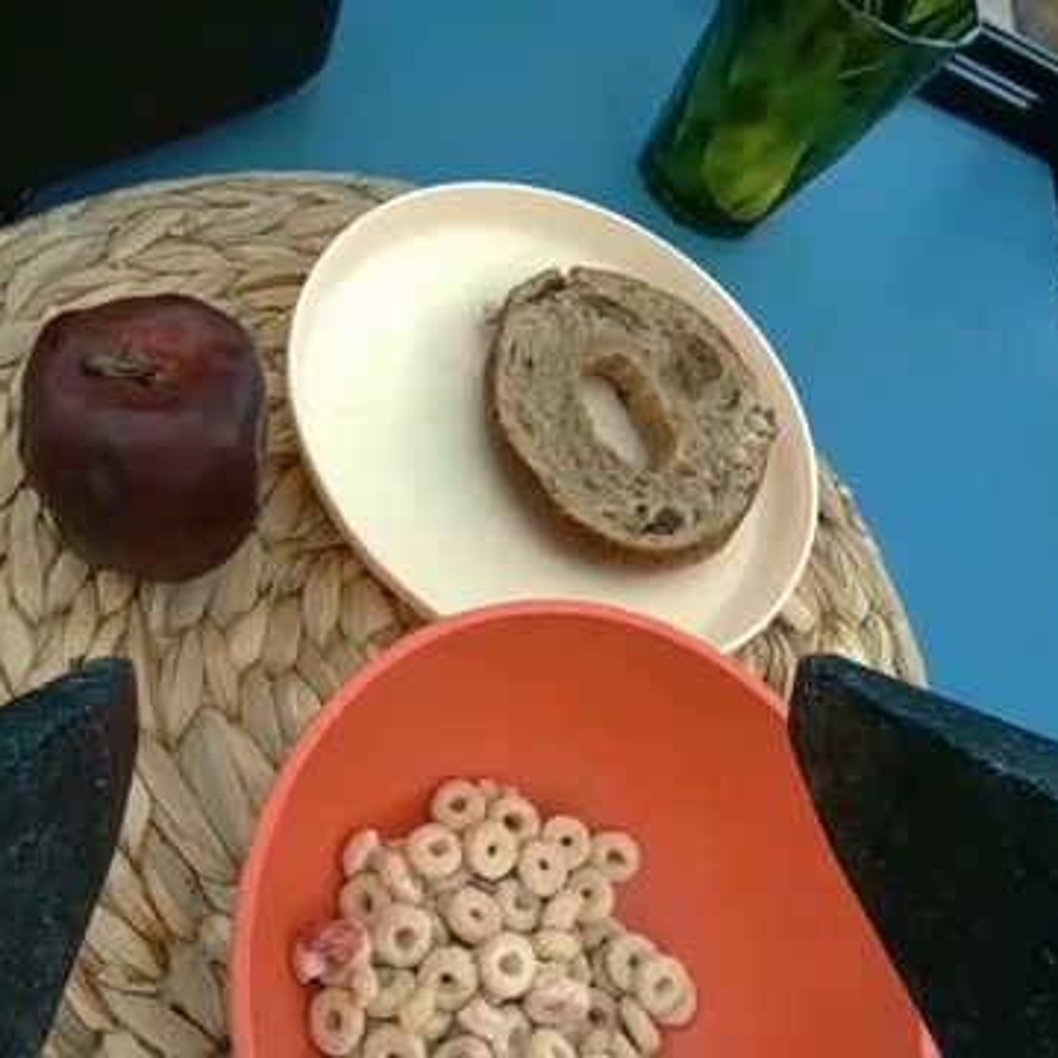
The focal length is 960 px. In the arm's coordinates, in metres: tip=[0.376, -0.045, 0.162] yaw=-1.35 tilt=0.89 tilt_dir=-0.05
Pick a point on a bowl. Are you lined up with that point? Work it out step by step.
Bowl: at (562, 700)
Going straight down, the gripper lands at: (293, 856)
Offset right in the picture ~ 0.067 m
Offset up in the picture ~ 0.041 m
Picture right, in the arm's axes = (cos(yaw), sin(yaw)) = (cos(-1.35), sin(-1.35)) = (0.219, -0.976)
Picture up, in the arm's axes = (-sin(yaw), cos(yaw)) = (0.976, 0.219)
Move = offset right * picture right + offset up * picture up = 0.067 * (0.219, -0.976) + 0.041 * (0.976, 0.219) = (0.055, -0.056) m
New position = tip + move = (0.376, -0.045) + (0.055, -0.056) = (0.431, -0.101) m
Distance to move = sqrt(0.055**2 + (-0.056)**2) = 0.078 m
Lined up (within 0.02 m)? 0.078 >= 0.02, so no
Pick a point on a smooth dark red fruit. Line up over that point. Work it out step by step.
Smooth dark red fruit: at (145, 386)
Going straight down, the gripper lands at: (293, 856)
Offset right in the picture ~ -0.043 m
Offset up in the picture ~ 0.093 m
Picture right, in the arm's axes = (cos(yaw), sin(yaw)) = (cos(-1.35), sin(-1.35)) = (0.219, -0.976)
Picture up, in the arm's axes = (-sin(yaw), cos(yaw)) = (0.976, 0.219)
Move = offset right * picture right + offset up * picture up = -0.043 * (0.219, -0.976) + 0.093 * (0.976, 0.219) = (0.081, 0.062) m
New position = tip + move = (0.376, -0.045) + (0.081, 0.062) = (0.457, 0.017) m
Distance to move = sqrt(0.081**2 + 0.062**2) = 0.102 m
Lined up to begin with (within 0.02 m)? 0.102 >= 0.02, so no
